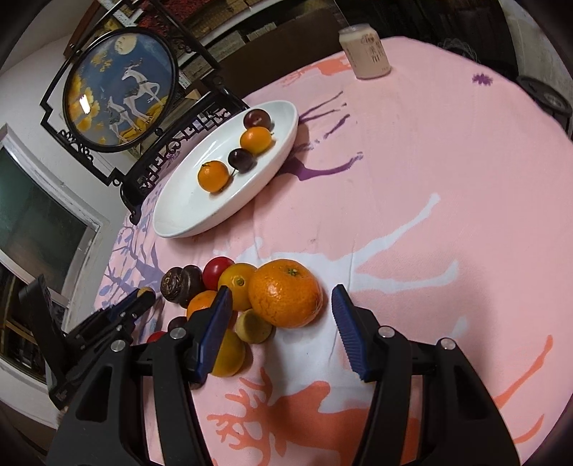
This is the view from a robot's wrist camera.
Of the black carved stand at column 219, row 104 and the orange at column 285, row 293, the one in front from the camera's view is the orange.
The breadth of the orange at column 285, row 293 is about 4 cm.
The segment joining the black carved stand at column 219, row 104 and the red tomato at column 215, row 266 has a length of 42 cm.
